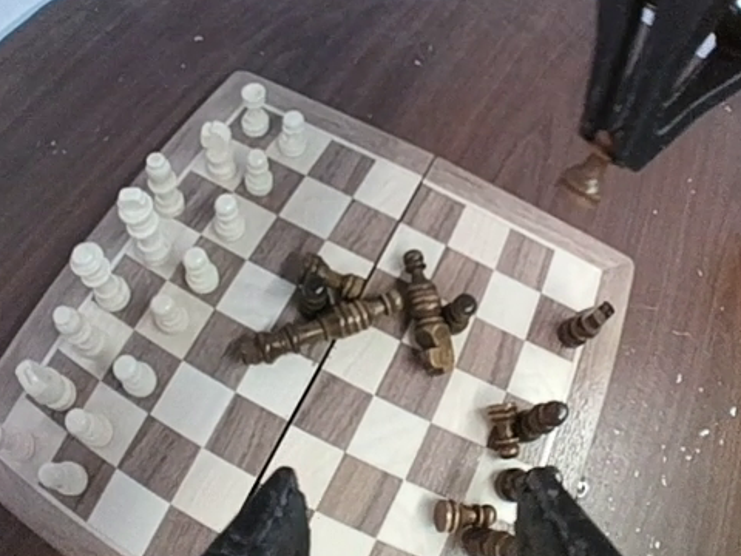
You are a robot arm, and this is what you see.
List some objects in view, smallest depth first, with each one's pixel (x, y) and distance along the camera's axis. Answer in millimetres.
- white chess piece: [62, 478], 167 mm
- white chess piece: [47, 386], 176 mm
- white chess piece: [70, 323], 184 mm
- white chess piece: [94, 430], 187 mm
- white chess piece: [88, 261], 191 mm
- white chess piece: [138, 379], 199 mm
- white chess piece: [136, 210], 208 mm
- white chess piece: [170, 317], 215 mm
- white chess piece: [162, 179], 235 mm
- white chess piece: [201, 274], 236 mm
- white chess piece: [215, 136], 250 mm
- white chess piece: [229, 223], 251 mm
- white chess piece: [258, 175], 269 mm
- white chess piece: [292, 141], 287 mm
- white chess piece: [255, 124], 291 mm

